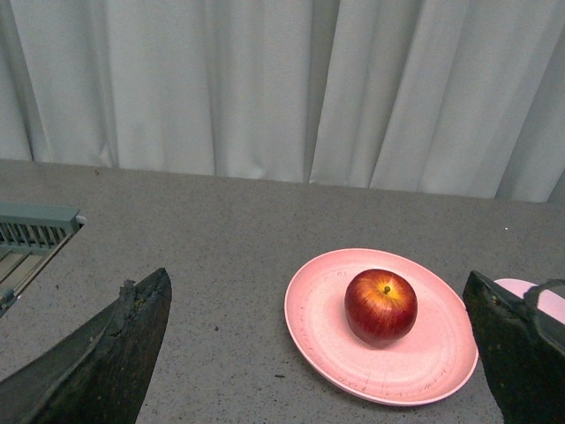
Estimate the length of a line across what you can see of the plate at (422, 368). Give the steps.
Actual size ≈ 22.1 cm
Edges: (290, 281), (472, 372)
Size in pixels = √((472 - 290)² + (372 - 281)²) = 203 px
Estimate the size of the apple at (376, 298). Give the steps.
Actual size ≈ 8.0 cm
Edges: (363, 271), (397, 340)
Size in pixels = √((397 - 363)² + (340 - 271)²) = 77 px
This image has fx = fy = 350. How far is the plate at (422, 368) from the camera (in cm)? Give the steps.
Depth = focal length × actual size / size in pixels = 350 × 22.1 / 203 = 38.1 cm
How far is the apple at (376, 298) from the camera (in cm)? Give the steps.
Depth = focal length × actual size / size in pixels = 350 × 8.0 / 77 = 36.4 cm
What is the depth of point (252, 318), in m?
0.434
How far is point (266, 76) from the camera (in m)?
0.621
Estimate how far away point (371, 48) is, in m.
0.589
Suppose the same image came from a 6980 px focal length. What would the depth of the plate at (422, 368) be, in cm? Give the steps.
Depth = focal length × actual size / size in pixels = 6980 × 22.1 / 203 = 759.9 cm
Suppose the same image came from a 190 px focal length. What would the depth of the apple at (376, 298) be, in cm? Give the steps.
Depth = focal length × actual size / size in pixels = 190 × 8.0 / 77 = 19.7 cm
